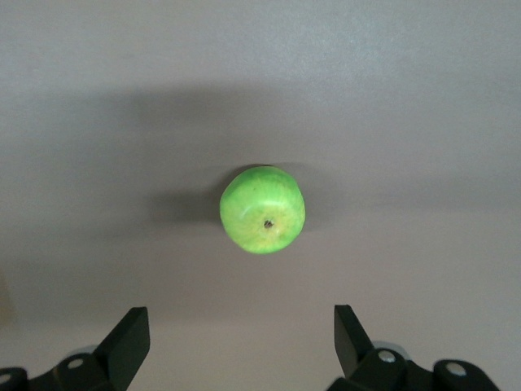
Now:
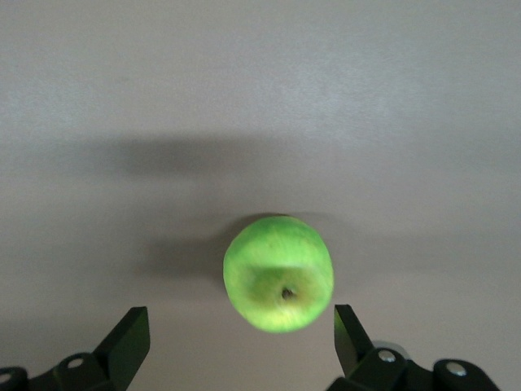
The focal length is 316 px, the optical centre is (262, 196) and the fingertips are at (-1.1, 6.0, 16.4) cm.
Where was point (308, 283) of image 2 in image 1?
[283, 216]
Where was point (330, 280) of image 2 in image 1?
[302, 214]
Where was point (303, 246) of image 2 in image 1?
[279, 188]
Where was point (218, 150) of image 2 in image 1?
[214, 100]
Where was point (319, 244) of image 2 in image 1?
[293, 187]
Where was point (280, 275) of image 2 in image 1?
[262, 210]
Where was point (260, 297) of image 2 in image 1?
[247, 227]
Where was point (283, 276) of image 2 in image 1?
[265, 211]
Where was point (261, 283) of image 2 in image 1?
[248, 216]
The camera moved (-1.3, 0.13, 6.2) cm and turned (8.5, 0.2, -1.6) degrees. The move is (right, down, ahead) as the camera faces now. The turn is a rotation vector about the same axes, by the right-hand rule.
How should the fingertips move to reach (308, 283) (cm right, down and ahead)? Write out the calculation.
In image 1: (283, 216)
Lens distortion: small
Without the rotation = (283, 216) rotated by (-8.5, -0.2, 1.6) degrees = (281, 264)
Parallax in x = 281 - 308 = -27 px
Pixels from centre = 281 - 262 = 19 px
Depth = (focal length · move right - pixels from centre · move ahead) / parallax = (316 · (-1.3) - 19 · 6.2) / (-27) = (-410.8 - 117.8) / (-27) = -528.6 / (-27) = 19.6 cm
Right of the camera = (x - centre x) · depth / focal length = (308 - 262) · 19.6 / 316 = 2.9 cm
Down from the camera = (y - centre y) · depth / focal length = (283 - 196) · 19.6 / 316 = 5.4 cm
Offset = (right, down, depth) - fingertips = (2.9, 5.4, 19.6) - (-1.1, 6.0, 16.4) = (4.0, -0.6, 3.2) cm
Between the fingers? no
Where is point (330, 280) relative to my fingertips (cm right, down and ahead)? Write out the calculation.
In image 1: (302, 214)
Lens distortion: small
Without the rotation = (302, 214) rotated by (-8.5, -0.2, 1.6) degrees = (300, 263)
Parallax in x = 300 - 330 = -30 px
Pixels from centre = 300 - 262 = 38 px
Depth = (focal length · move right - pixels from centre · move ahead) / parallax = (316 · (-1.3) - 38 · 6.2) / (-30) = (-410.8 - 235.6) / (-30) = -646.4 / (-30) = 21.5 cm
Right of the camera = (x - centre x) · depth / focal length = (330 - 262) · 21.5 / 316 = 4.6 cm
Down from the camera = (y - centre y) · depth / focal length = (280 - 196) · 21.5 / 316 = 5.7 cm
Offset = (right, down, depth) - fingertips = (4.6, 5.7, 21.5) - (-1.1, 6.0, 16.4) = (5.7, -0.3, 5.1) cm
Between the fingers? no
